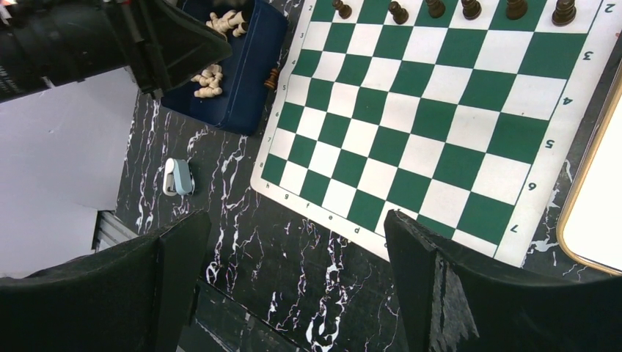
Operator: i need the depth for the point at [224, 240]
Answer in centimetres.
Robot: Somewhere near 48.7 centimetres.
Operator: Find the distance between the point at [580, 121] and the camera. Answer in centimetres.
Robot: I'd say 24.6 centimetres.
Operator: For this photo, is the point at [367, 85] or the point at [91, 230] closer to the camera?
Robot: The nearer one is the point at [367, 85].
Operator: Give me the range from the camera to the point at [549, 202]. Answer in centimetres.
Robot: 25.4 centimetres or so.
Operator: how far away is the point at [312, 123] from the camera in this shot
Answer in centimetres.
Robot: 40.4 centimetres, roughly.
